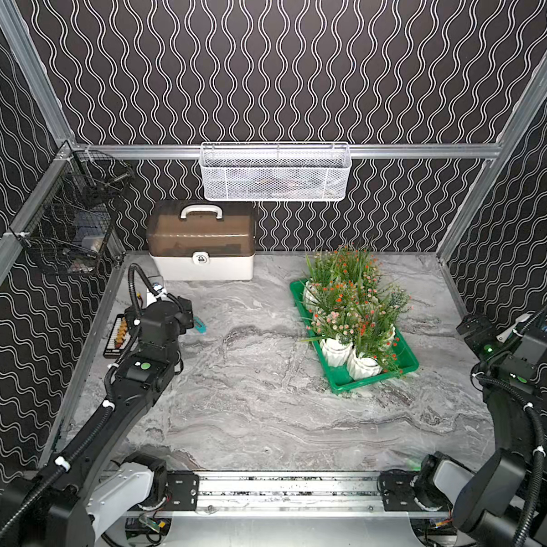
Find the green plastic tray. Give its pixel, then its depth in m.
(403, 355), 0.904 m
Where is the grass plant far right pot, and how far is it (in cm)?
(372, 351), 88.2 cm
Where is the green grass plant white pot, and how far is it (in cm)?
(323, 272), 100.5 cm
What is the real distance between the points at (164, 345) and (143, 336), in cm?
4.0
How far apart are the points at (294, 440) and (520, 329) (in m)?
0.538
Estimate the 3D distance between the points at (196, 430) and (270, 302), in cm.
43.8
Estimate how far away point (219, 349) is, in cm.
98.7
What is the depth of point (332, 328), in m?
0.850
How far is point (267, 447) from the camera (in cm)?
82.0
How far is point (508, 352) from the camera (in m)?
0.639
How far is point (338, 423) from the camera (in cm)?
85.8
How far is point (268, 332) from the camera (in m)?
1.025
